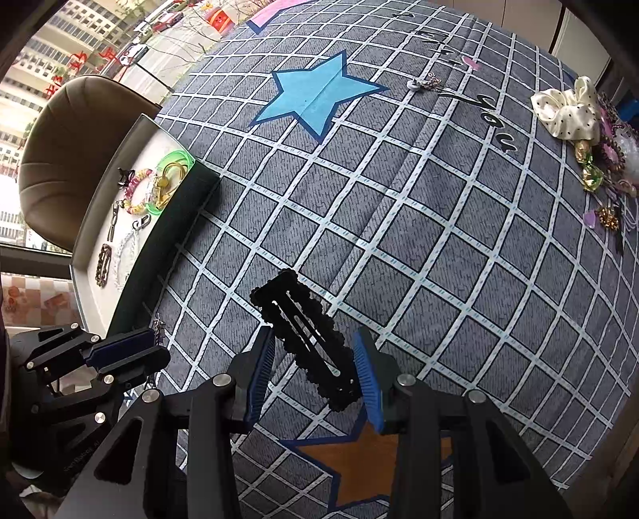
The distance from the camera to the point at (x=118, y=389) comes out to 0.100 m.
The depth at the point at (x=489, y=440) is 0.046 m.
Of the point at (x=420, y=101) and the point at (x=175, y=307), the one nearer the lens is the point at (x=420, y=101).
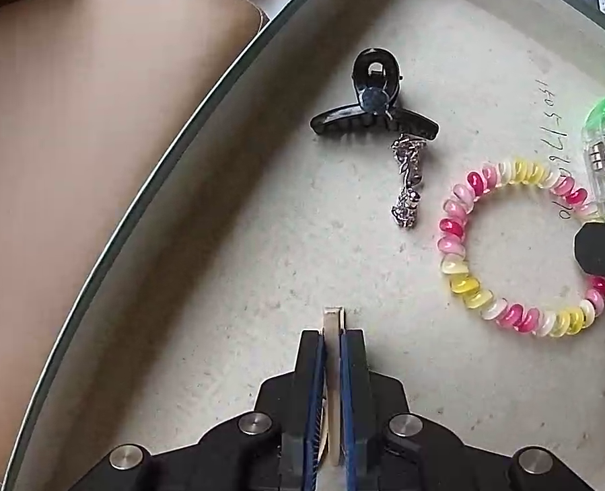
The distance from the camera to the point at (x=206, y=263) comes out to 0.141 m.
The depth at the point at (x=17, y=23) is 0.329 m.
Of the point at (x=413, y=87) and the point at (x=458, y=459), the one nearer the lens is the point at (x=458, y=459).
